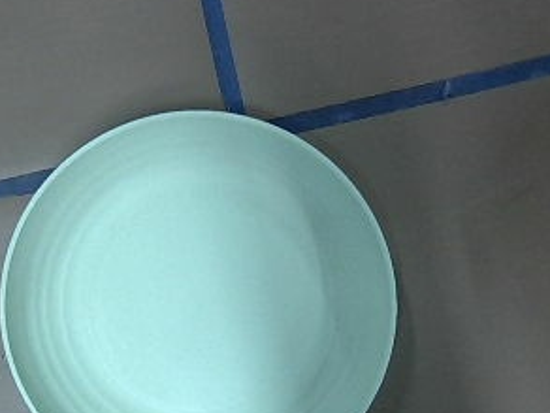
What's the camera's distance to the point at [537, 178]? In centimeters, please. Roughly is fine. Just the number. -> 47
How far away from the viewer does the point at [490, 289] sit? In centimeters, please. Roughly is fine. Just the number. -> 47
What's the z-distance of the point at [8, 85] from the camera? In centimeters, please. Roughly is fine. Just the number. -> 45
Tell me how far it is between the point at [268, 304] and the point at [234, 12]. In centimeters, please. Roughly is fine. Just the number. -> 15
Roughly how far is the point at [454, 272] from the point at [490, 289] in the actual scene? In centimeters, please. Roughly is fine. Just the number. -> 2
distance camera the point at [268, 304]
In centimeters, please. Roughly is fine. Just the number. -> 46
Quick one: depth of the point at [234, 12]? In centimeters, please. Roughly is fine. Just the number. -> 46
